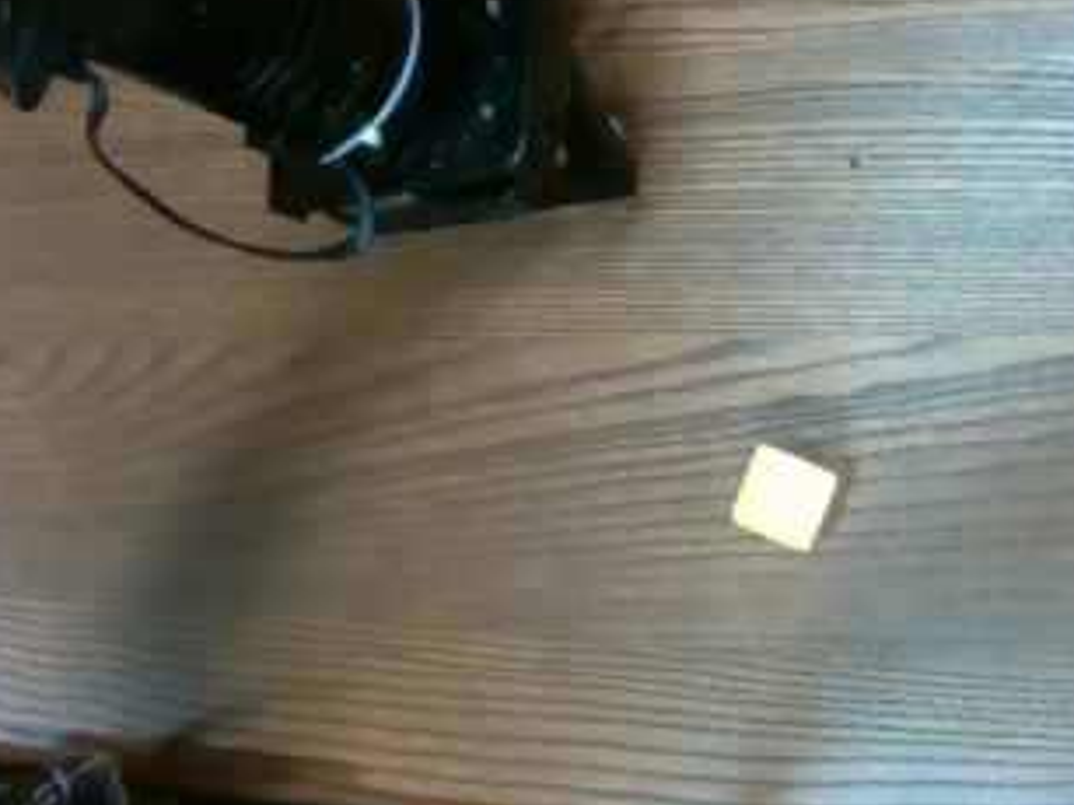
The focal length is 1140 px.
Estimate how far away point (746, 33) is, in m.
0.414
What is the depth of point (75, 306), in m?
0.518
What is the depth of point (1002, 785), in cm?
40.9
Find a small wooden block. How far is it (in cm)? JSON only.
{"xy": [788, 495], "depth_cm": 39.3}
